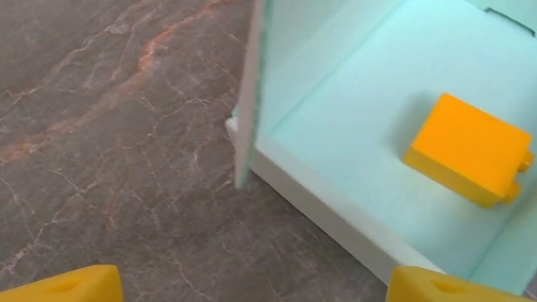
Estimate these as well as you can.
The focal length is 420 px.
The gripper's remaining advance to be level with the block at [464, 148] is 79 millimeters.
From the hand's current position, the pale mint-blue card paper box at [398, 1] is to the right.
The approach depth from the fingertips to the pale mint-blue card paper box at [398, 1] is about 156 millimeters.
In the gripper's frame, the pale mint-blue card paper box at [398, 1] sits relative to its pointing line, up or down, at 38 millimeters up.
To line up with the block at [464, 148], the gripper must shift right.
